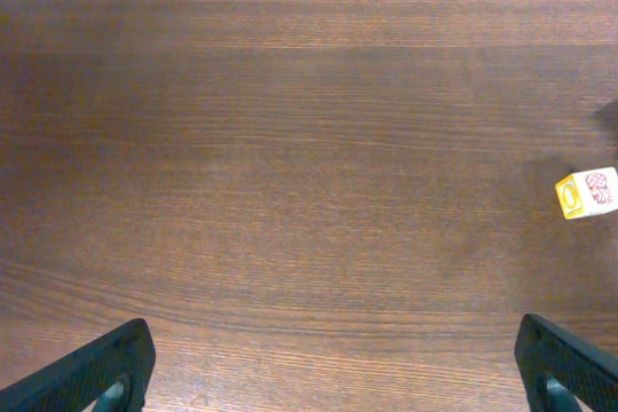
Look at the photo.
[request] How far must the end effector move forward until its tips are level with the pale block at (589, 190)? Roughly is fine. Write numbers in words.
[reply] Seven inches.
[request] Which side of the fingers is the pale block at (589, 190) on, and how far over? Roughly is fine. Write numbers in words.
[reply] Right: seven inches.
